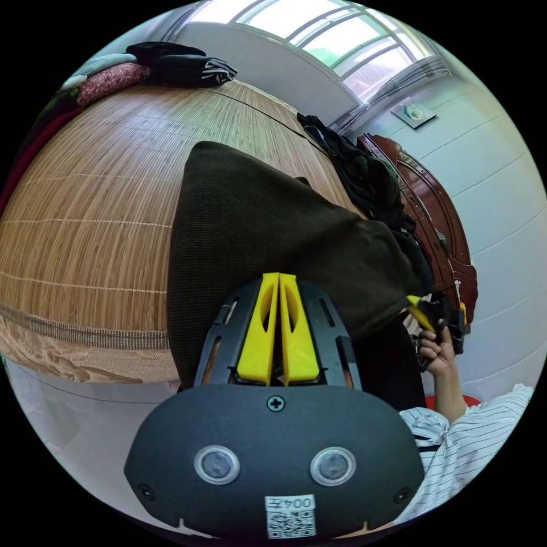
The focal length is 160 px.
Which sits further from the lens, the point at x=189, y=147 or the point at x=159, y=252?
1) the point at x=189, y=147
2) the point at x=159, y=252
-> 1
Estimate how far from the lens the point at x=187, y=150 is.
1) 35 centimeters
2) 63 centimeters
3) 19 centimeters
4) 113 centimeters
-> 3
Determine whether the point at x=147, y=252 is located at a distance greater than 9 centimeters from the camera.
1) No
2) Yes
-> 2
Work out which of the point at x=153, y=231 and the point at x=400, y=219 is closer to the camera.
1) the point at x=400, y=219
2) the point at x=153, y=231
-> 2
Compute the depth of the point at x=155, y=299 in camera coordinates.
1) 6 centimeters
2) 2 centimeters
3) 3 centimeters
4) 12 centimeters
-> 4
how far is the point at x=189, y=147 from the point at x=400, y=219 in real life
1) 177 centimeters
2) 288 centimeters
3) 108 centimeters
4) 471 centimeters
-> 3
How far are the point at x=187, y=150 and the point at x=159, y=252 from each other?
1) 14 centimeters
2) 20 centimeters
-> 2
